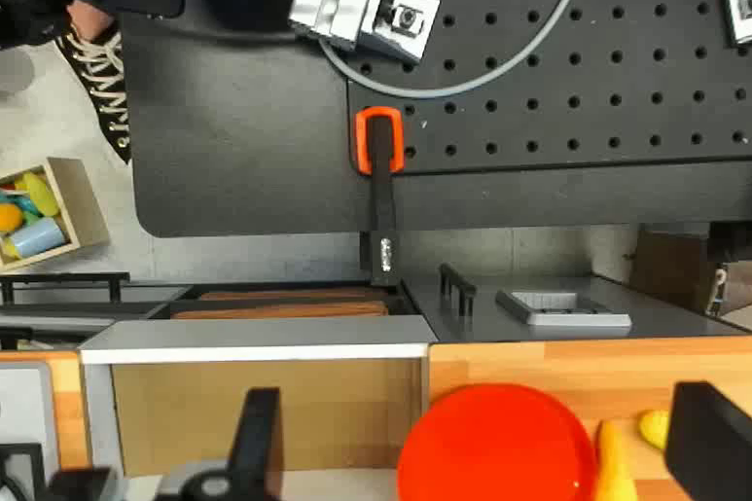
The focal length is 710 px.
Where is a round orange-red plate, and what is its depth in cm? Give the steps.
Position in the image: (497, 456)
Endpoints: (398, 474), (594, 474)
Size in the image = 594 - 398 = 196 px
True size ≈ 18.5 cm
Distance from the camera = focal length * true size / size in the image = 710 * 18.5 / 196 = 67.0 cm
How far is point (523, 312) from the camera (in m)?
0.82
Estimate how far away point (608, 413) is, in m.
0.68
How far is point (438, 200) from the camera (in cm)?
48.2
